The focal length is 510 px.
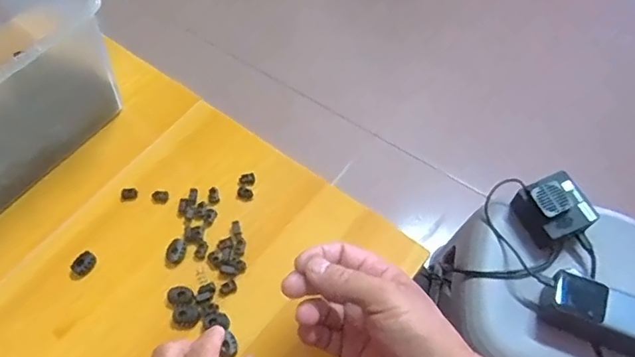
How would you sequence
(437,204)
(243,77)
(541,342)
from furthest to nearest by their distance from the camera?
(243,77)
(437,204)
(541,342)

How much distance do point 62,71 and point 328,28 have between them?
1106 millimetres

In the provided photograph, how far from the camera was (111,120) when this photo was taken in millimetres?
565

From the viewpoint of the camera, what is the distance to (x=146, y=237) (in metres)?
0.487

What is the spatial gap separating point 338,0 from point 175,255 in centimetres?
118.9

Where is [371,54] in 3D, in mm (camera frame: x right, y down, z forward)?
(171, -393, 1604)

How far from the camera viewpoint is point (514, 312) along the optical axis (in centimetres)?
62.8

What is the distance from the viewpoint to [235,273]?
0.457 metres

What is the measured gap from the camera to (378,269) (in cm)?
37.0

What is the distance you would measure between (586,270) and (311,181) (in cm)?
40.4

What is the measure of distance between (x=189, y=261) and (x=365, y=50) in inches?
49.30

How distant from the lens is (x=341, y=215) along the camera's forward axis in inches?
18.50

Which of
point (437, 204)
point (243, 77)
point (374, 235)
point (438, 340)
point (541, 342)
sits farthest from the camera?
point (243, 77)

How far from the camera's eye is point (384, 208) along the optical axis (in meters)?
1.240

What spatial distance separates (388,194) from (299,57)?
0.587m

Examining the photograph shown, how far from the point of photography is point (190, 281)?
1.505 feet

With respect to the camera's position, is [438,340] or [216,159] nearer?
[438,340]

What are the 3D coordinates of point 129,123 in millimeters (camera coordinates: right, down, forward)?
(-206, -61, 559)

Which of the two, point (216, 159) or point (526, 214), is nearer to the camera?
point (216, 159)

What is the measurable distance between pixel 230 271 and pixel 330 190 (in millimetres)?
119

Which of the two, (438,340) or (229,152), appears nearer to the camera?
(438,340)

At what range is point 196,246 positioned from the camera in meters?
0.473

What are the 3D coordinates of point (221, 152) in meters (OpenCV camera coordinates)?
(-0.099, -0.026, 0.524)
